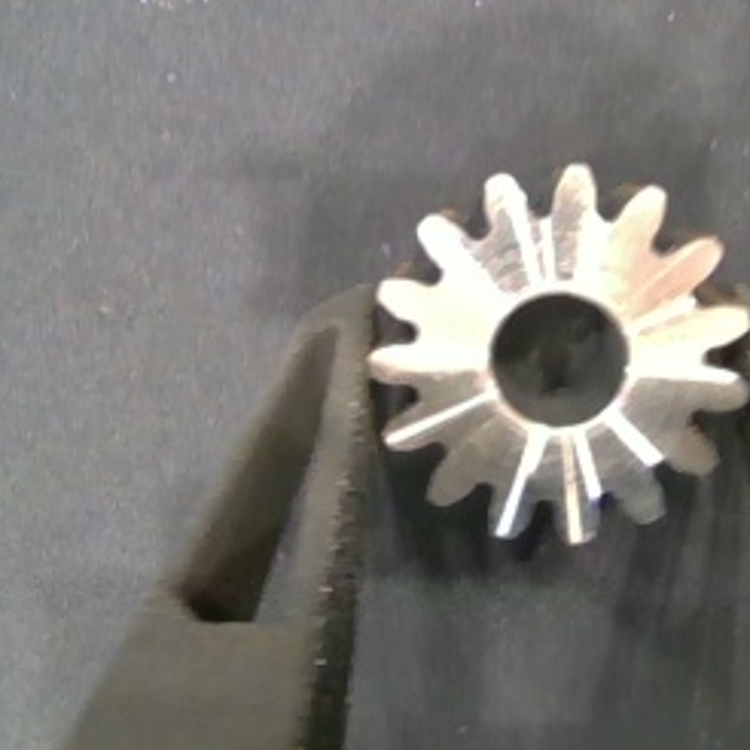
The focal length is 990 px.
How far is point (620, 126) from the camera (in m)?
0.129
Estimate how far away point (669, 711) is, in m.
0.144
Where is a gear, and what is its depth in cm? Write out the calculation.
Pixel: (556, 367)
Endpoints: (552, 500), (566, 171)
Size in pixels = sqrt((566 - 552)**2 + (500 - 171)**2) = 329 px
Real size ~ 3.8 cm
Distance from the camera = focal length * real size / size in pixels = 990 * 3.8 / 329 = 11.4 cm
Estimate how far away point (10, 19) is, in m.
0.130
